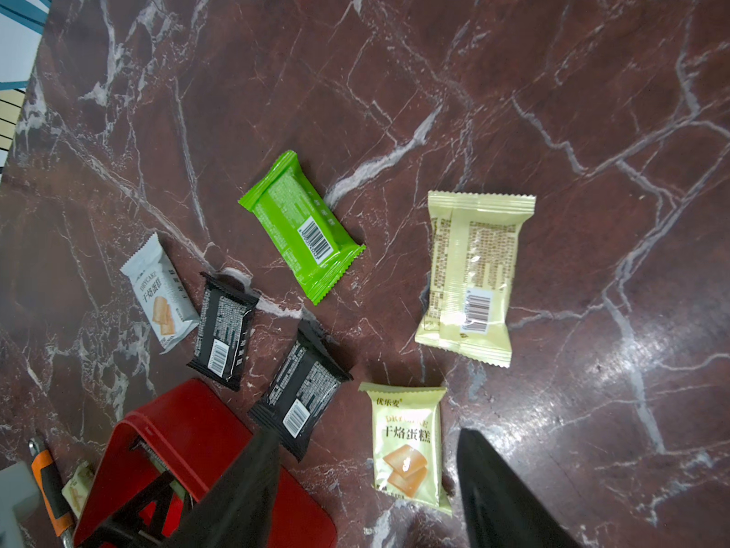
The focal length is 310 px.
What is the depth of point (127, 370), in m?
0.316
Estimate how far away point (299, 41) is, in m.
0.203
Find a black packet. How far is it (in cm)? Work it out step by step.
Location: (229, 307)
Endpoints: (210, 377), (229, 285)
Span in pixels = √((229 − 210)² + (377 − 285)²) = 94 px
True span ≈ 7.9 cm
Distance = focal length × true span / span in pixels = 310 × 7.9 / 94 = 26.1 cm
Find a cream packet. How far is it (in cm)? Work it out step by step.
Location: (159, 290)
Endpoints: (138, 251), (184, 336)
Span in pixels = √((184 − 138)² + (336 − 251)²) = 97 px
True span ≈ 8.5 cm
Distance = focal length × true span / span in pixels = 310 × 8.5 / 97 = 27.2 cm
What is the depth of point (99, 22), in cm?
26.7
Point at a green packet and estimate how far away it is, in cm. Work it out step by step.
Location: (317, 248)
Endpoints: (265, 176), (340, 277)
Span in pixels = √((340 − 265)² + (277 − 176)²) = 126 px
True span ≈ 8.3 cm
Distance = focal length × true span / span in pixels = 310 × 8.3 / 126 = 20.4 cm
